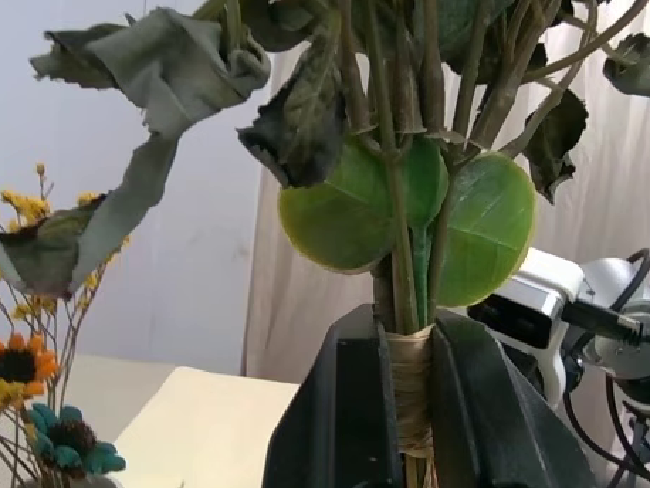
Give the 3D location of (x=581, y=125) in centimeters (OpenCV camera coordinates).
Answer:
(5.9, -2.7, 12.8)

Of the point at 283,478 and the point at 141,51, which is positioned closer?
the point at 283,478

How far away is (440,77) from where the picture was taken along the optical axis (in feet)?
0.29

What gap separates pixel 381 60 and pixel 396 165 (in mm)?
16

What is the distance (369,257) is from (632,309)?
0.32m

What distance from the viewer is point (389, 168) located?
88 millimetres

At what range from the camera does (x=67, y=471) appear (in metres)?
0.24

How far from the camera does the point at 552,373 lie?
26.2 centimetres

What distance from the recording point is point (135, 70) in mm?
87

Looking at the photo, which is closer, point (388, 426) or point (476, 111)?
point (388, 426)

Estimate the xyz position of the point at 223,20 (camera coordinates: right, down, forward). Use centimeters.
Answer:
(-1.6, -3.6, 9.2)

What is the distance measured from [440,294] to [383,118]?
0.03 meters

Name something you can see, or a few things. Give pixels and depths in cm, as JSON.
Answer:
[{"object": "stems", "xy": [410, 409], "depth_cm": 9.1}]

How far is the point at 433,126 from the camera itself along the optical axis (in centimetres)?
8.8

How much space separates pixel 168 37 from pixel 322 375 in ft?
0.18

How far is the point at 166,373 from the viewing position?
73.6cm

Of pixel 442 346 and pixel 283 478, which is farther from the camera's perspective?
pixel 442 346

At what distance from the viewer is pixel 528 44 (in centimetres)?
9.1
